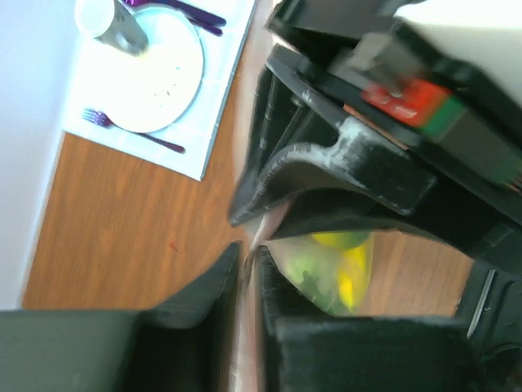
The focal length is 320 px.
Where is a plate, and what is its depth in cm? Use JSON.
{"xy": [151, 87], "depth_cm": 52.7}
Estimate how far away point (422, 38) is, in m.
0.064
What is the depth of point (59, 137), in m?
0.592
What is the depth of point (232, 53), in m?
0.485
